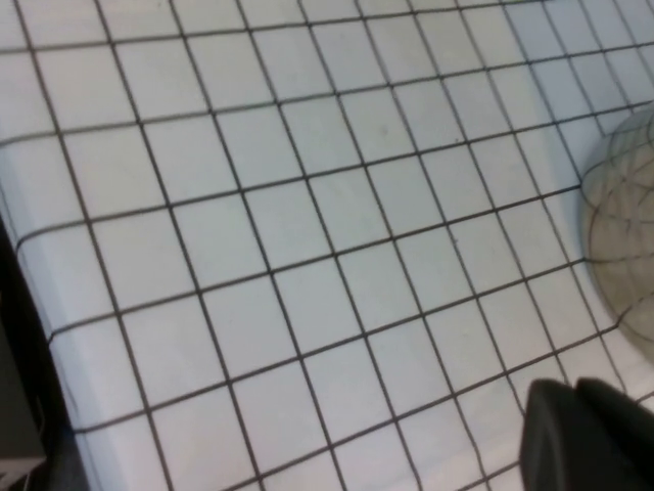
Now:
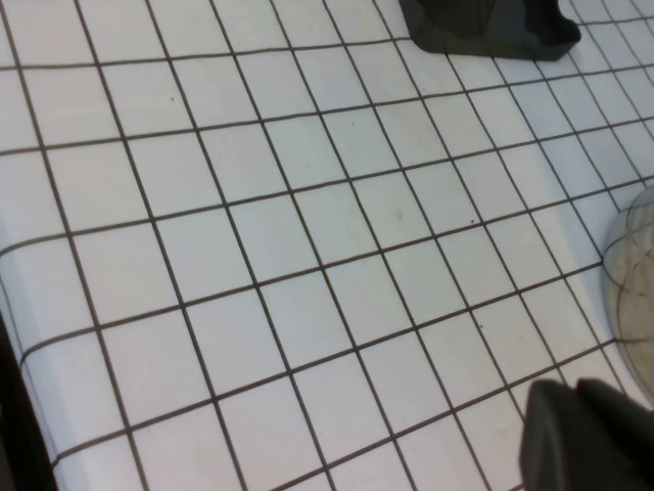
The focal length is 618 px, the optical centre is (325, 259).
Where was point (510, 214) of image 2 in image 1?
[495, 134]
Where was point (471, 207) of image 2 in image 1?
[456, 126]
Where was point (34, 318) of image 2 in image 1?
[30, 212]
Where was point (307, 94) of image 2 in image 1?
[299, 4]
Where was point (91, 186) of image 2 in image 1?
[83, 88]
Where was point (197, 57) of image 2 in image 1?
out of view
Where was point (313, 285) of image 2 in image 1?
[297, 195]
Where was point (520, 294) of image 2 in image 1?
[497, 212]
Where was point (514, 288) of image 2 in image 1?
[491, 206]
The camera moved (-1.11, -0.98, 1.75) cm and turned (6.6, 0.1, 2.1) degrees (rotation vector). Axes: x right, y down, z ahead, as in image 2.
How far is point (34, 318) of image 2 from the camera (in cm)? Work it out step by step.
In image 1: (30, 212)
Lens distortion: small
Without the rotation = (30, 212) rotated by (-6.6, -0.1, -2.1) degrees = (29, 294)
Disparity in y = 294 - 318 = -24 px
Pixels from centre = 294 - 259 = 35 px
Depth = (focal length * move down - pixels from centre * move ahead) / disparity = (618 * (-0.98) - 35 * 1.75) / (-24) = (-605.64 - 61.25) / (-24) = -666.89 / (-24) = 27.8 cm
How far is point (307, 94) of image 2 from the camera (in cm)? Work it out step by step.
In image 1: (299, 4)
Lens distortion: small
Without the rotation = (299, 4) rotated by (-6.6, -0.1, -2.1) degrees = (291, 85)
Disparity in x = 291 - 307 = -16 px
Pixels from centre = 291 - 325 = -34 px
Depth = (focal length * move right - pixels from centre * move ahead) / disparity = (618 * (-1.11) - (-34) * 1.75) / (-16) = (-685.98 - (-59.5)) / (-16) = -626.48 / (-16) = 39.2 cm
